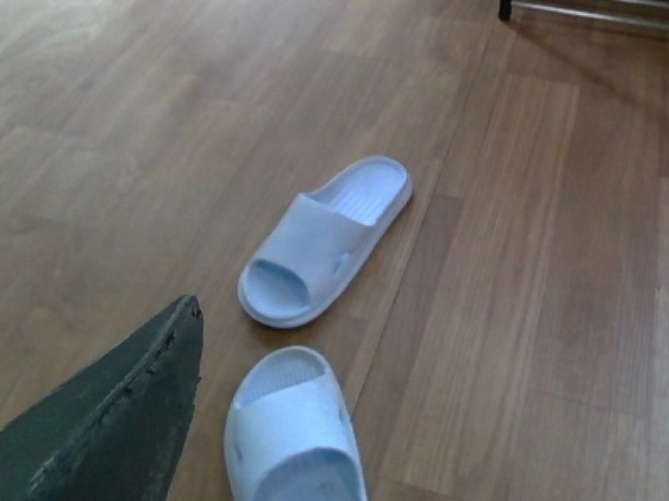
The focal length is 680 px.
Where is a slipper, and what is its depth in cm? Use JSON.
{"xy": [288, 439], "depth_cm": 55.2}
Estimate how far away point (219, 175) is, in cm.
80.0
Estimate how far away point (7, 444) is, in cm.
6.8
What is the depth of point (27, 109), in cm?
87.9
